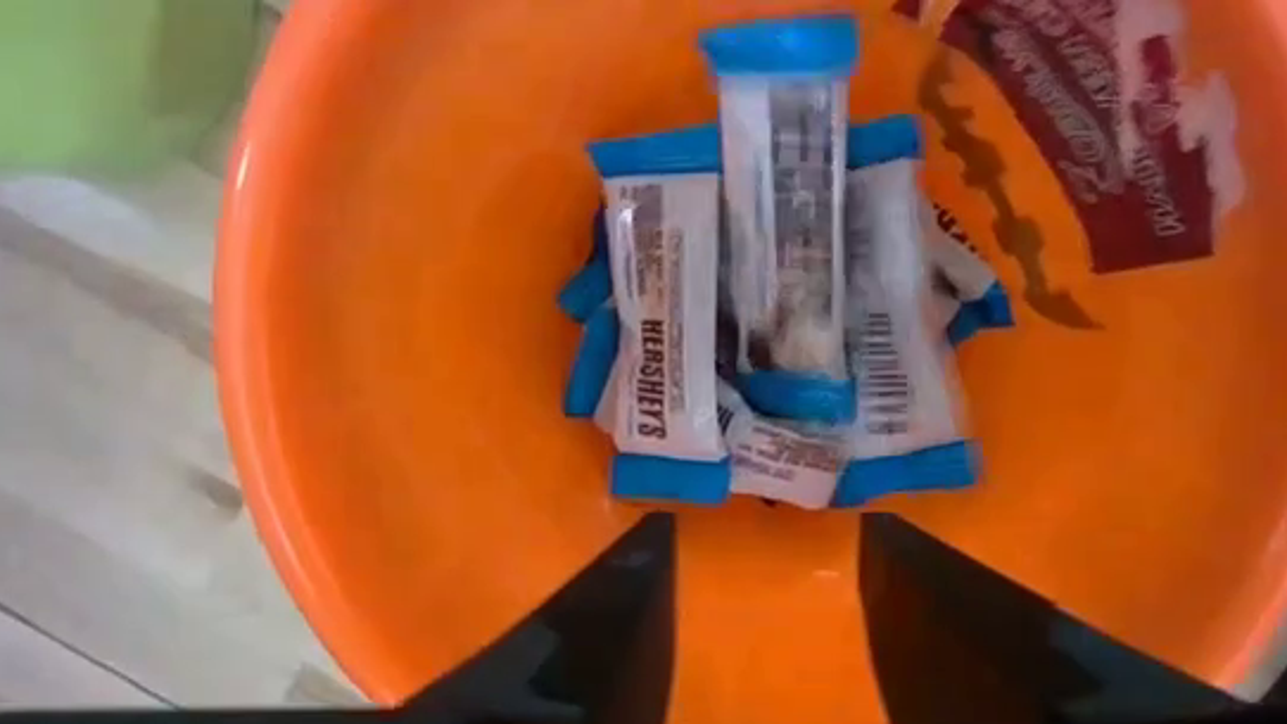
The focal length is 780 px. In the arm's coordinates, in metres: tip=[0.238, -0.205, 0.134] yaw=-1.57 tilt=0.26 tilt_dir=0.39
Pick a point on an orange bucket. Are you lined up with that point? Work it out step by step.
Orange bucket: at (1174, 390)
Where the gripper would land: (790, 452)
Error right in the picture ≈ 0.069 m
Error up in the picture ≈ 0.022 m
Picture right, in the arm's axes = (cos(yaw), sin(yaw)) = (cos(-1.57), sin(-1.57)) = (0.001, -1.000)
Picture up, in the arm's axes = (-sin(yaw), cos(yaw)) = (1.000, 0.001)
Move = error right * picture right + error up * picture up = 0.069 * (0.001, -1.000) + 0.022 * (1.000, 0.001) = (0.022, -0.069) m
New position = tip + move = (0.238, -0.205) + (0.022, -0.069) = (0.260, -0.274) m
Distance to move = sqrt(0.022^2 + (-0.069)^2) = 0.072 m
Lined up (within 0.02 m)? 0.072 >= 0.02, so no
